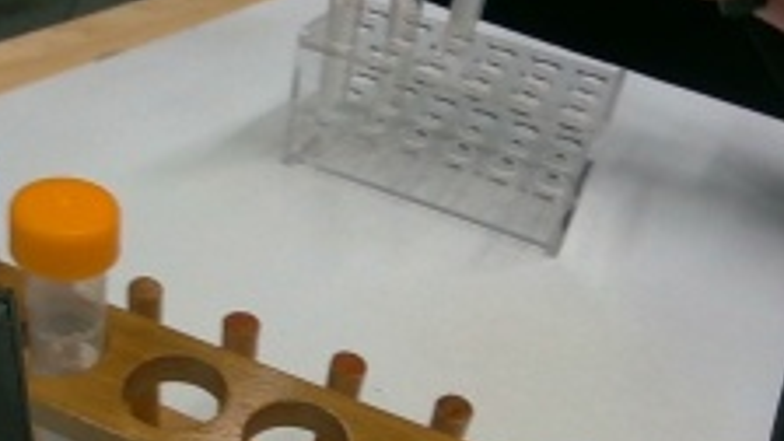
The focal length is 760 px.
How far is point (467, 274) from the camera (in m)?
0.36
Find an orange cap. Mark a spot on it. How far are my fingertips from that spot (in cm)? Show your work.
Where the fingertips would meet: at (393, 342), depth ≈ 11.4 cm
Orange cap: at (64, 211), depth ≈ 14.7 cm
Forward = object depth − fingertip depth = 14.7 − 11.4 = 3.3 cm
Right of the fingertips ≈ -6.1 cm
Down from the fingertips ≈ -2.3 cm
Straight-line distance = √(forward² + right² + down²) = √(3.3² + (-6.1)² + (-2.3)²) = 7.3 cm
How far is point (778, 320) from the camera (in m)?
0.36
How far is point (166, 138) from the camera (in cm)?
42.1
